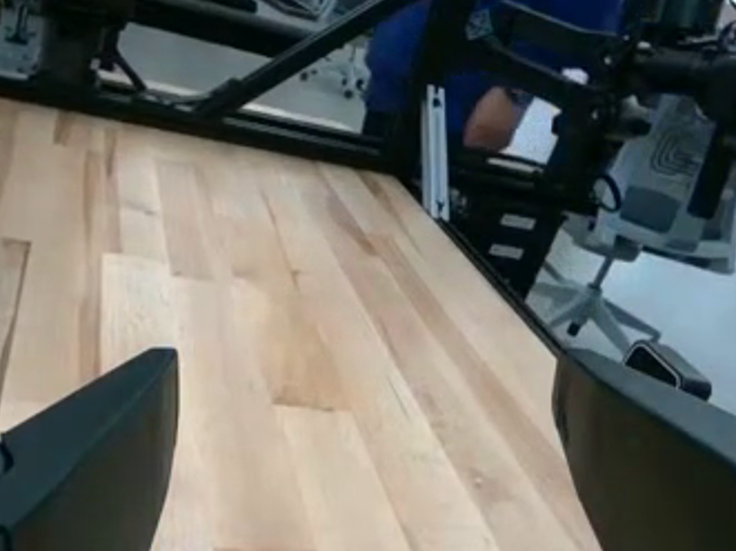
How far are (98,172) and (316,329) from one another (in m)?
0.241

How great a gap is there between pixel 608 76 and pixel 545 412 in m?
0.513

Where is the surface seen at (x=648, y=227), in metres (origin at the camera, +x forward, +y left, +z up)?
(2.388, -0.893, 0.157)

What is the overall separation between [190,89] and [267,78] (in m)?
0.097

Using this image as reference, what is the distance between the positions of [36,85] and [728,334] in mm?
3262

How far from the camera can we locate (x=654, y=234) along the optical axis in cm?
239.3

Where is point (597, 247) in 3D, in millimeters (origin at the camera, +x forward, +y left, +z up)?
(2516, -770, 97)

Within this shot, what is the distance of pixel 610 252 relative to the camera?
8.351 feet

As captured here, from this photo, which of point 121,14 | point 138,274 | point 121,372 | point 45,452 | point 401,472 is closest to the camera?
point 45,452

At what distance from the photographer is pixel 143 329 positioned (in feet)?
1.282

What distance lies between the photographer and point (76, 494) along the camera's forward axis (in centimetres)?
6.8

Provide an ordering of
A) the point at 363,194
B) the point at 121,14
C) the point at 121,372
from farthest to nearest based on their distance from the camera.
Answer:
the point at 363,194
the point at 121,14
the point at 121,372

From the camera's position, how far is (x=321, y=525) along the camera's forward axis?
309 mm

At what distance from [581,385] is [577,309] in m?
2.785

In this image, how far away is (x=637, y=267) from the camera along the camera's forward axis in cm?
369.8

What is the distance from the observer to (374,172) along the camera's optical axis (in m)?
0.804

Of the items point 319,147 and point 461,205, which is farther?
point 461,205

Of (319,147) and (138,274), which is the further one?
(319,147)

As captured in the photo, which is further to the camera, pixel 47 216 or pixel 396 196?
pixel 396 196

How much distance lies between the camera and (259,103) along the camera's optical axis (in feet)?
2.603

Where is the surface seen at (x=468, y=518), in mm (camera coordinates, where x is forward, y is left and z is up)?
(346, -46, -114)

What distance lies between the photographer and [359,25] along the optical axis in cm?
71.6

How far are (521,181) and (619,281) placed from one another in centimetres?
272.7
